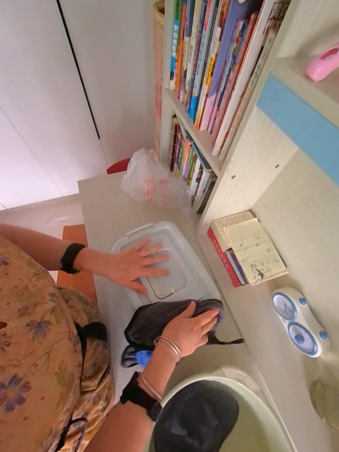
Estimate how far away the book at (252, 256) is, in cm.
57.3
